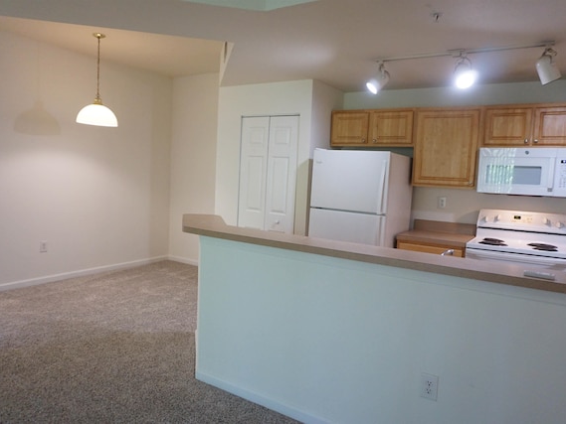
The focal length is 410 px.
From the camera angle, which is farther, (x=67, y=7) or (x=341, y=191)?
(x=341, y=191)

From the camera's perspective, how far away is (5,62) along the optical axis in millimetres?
3978

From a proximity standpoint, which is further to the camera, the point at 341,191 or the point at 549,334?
the point at 341,191

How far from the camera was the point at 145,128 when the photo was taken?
5386mm

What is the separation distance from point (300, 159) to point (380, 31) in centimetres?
170

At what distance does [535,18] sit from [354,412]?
7.63 ft

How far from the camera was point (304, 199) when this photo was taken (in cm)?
411

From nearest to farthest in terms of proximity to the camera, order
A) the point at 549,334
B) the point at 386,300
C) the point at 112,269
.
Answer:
the point at 549,334 → the point at 386,300 → the point at 112,269

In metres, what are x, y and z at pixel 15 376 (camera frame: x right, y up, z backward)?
(-1.67, -1.03, -2.54)

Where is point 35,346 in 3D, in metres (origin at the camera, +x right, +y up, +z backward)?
(-1.81, -0.98, -2.98)

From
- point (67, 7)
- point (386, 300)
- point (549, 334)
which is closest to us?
point (549, 334)

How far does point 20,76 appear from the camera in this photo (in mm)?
4106

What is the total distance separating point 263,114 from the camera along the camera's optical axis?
4318 mm

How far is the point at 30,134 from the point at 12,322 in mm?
1954

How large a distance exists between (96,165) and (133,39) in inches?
65.6

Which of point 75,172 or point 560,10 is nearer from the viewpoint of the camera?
point 560,10

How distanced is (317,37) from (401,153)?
1.82m

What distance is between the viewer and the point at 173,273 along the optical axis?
16.8ft

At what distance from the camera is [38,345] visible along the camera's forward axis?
118 inches

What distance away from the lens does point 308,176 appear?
4073 mm

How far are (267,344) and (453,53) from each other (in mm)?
2398

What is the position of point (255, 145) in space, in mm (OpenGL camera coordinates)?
(-303, 725, -4408)

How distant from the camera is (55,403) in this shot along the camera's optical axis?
227 cm
